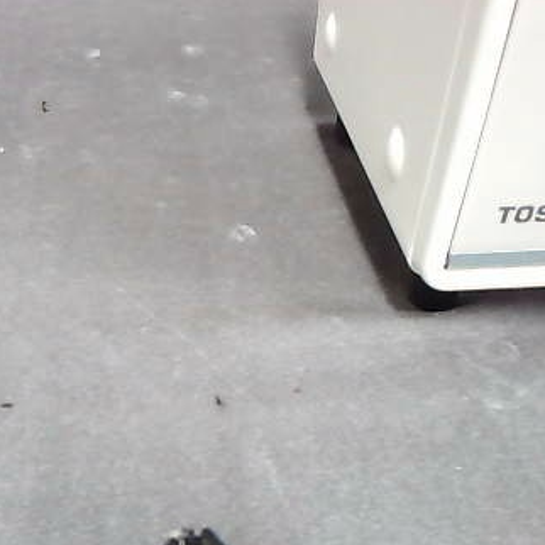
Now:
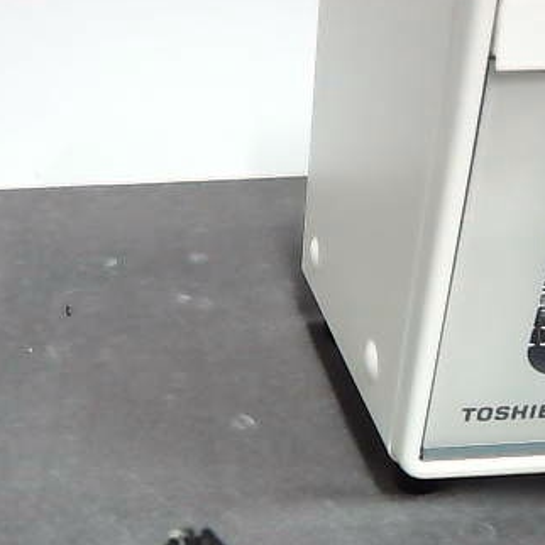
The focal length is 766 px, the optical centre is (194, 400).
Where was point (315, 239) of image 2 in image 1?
[332, 15]
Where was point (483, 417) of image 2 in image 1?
[521, 218]
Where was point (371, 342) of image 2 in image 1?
[397, 130]
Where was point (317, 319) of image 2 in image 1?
[328, 118]
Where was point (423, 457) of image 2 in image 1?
[449, 266]
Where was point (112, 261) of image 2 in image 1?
[95, 52]
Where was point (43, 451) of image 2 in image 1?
[18, 260]
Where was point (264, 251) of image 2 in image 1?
[269, 43]
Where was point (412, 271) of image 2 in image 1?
[458, 29]
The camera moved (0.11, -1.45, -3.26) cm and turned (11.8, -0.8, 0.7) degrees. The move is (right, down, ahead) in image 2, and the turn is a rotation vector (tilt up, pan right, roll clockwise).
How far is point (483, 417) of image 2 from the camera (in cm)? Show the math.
Same point in image 1: (521, 218)
Lens distortion: small
Without the rotation = (521, 218) rotated by (-11.8, 0.8, -0.7) degrees = (523, 375)
Parallax in y = 375 - 417 = -42 px
Pixels from centre = 375 - 400 = -25 px
Depth = (focal length × move down - pixels from centre × move ahead) / parallax = (766 × (-1.45) - (-25) × (-3.26)) / (-42) = (-1110.7 - 81.5) / (-42) = -1192.2 / (-42) = 28.4 cm
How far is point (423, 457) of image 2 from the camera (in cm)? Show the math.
Same point in image 1: (449, 266)
Lens distortion: small
Without the rotation = (449, 266) rotated by (-11.8, 0.8, -0.7) degrees = (456, 422)
Parallax in y = 422 - 457 = -35 px
Pixels from centre = 422 - 400 = 22 px
Depth = (focal length × move down - pixels from centre × move ahead) / parallax = (766 × (-1.45) - 22 × (-3.26)) / (-35) = (-1110.7 - (-71.72)) / (-35) = -1038.98 / (-35) = 29.7 cm
